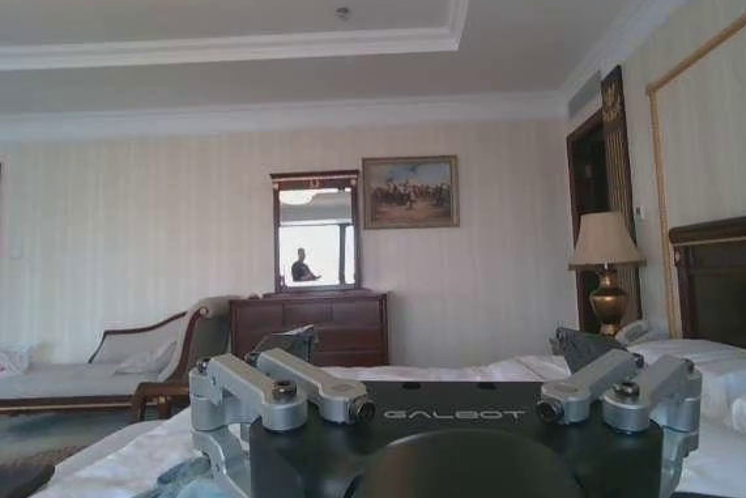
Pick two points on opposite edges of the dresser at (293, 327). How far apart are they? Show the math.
True span ~ 113.5 cm
Edge pixels: (231, 327), (387, 327)
Span in pixels = 387 - 231 = 156 px
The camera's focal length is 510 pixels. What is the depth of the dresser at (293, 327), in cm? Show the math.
Distance = focal length * true span / span in pixels = 510 * 113.5 / 156 = 371.1 cm
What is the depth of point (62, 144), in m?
4.304
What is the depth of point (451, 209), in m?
4.277
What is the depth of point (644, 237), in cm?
294.1
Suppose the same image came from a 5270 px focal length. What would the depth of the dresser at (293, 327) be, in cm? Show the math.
Distance = focal length * true span / span in pixels = 5270 * 113.5 / 156 = 3834.3 cm
